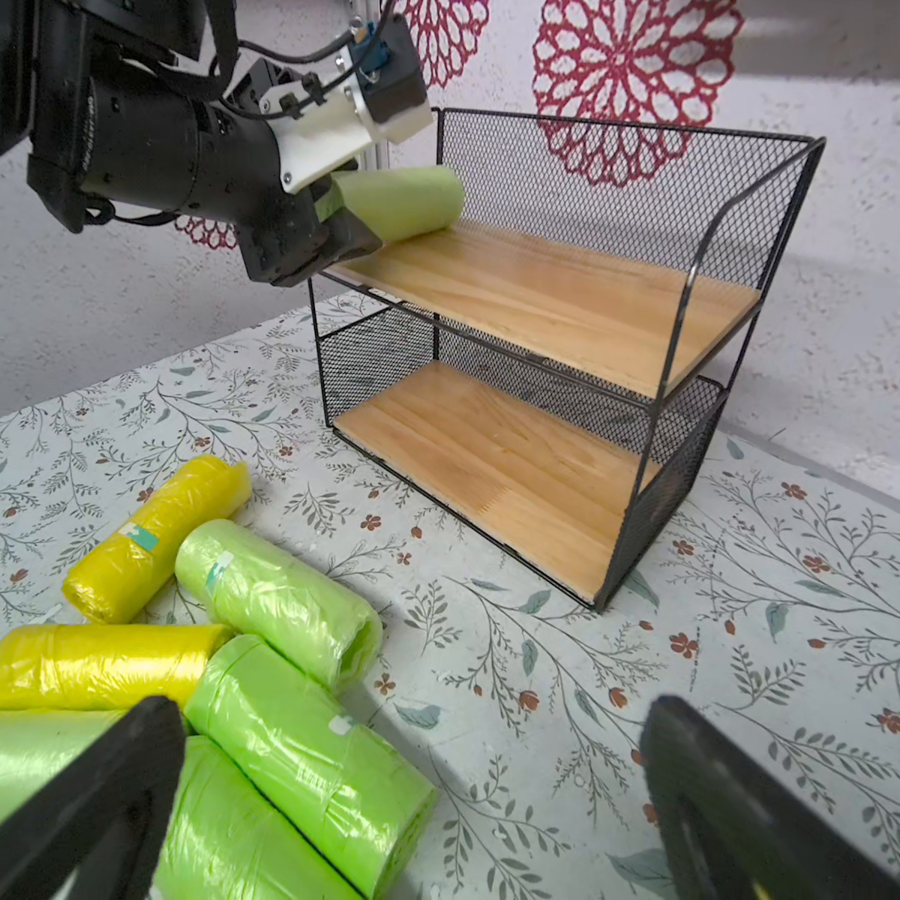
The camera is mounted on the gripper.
Query: In a copy of this image mirrored left-to-right, is the light green roll at (x=404, y=204) to the left or right of the yellow trash-bag roll at (x=114, y=579)?
Result: Left
Query: Would lifting the yellow trash-bag roll at (x=114, y=579) straight up in the picture leave it on the left side of the image?
Result: Yes
Query: Sorting the light green roll at (x=404, y=204) and the teal sticker at (x=144, y=538) by pixel row counted from the top, smallest first, which ends up first in the list: the teal sticker at (x=144, y=538) or the light green roll at (x=404, y=204)?
Result: The light green roll
Query: Suppose the camera faces due south. Is the light green roll at (x=404, y=204) on the east or west side of the teal sticker at (x=144, y=538)?
Result: West
Query: Working up from the photo's lower edge, would the light green roll at (x=404, y=204) be met later than the yellow trash-bag roll at (x=114, y=579)?
Result: Yes
Query: For the slowest grab of the teal sticker at (x=144, y=538), should the gripper parked at the left or right edge of the picture be used?
Result: Right
